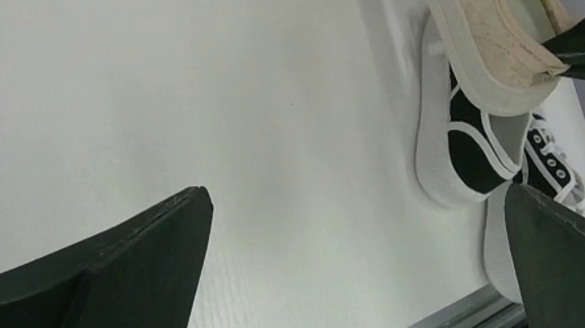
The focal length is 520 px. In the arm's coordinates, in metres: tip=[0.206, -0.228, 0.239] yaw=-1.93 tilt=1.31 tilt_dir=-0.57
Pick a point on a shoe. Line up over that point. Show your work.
Shoe: at (469, 151)
Spot straight below the gripper: (131, 266)
Error right in the picture ≈ 0.251 m
Error up in the picture ≈ 0.111 m
Picture right, in the arm's axes = (cos(yaw), sin(yaw)) = (cos(-1.93), sin(-1.93)) = (-0.352, -0.936)
Picture up, in the arm's axes = (-sin(yaw), cos(yaw)) = (0.936, -0.352)
Move = error right · picture right + error up · picture up = 0.251 · (-0.352, -0.936) + 0.111 · (0.936, -0.352) = (0.016, -0.274) m
Goal = tip + move = (0.206, -0.228) + (0.016, -0.274) = (0.222, -0.502) m
Length of the move = √(0.016² + (-0.274)²) = 0.274 m
Already lined up (within 0.02 m)? 0.274 ≥ 0.02, so no
